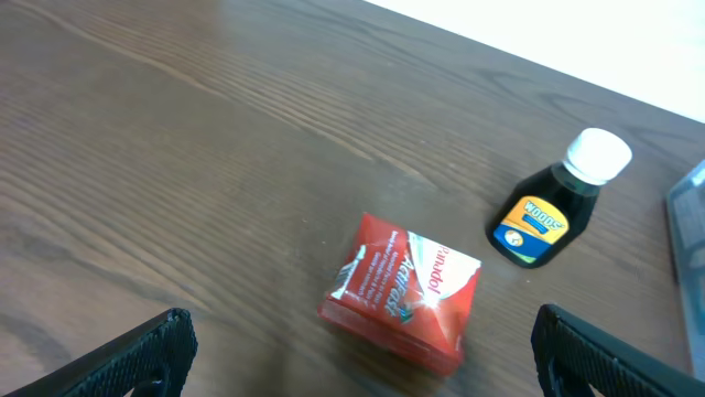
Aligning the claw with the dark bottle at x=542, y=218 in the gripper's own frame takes 12.7 cm right and 4.6 cm down.
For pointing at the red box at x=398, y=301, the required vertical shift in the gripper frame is down.
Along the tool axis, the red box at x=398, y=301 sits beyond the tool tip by 8.7 cm.
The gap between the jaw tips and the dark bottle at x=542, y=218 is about 19.4 cm.
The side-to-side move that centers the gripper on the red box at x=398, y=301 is 2.5 cm right.
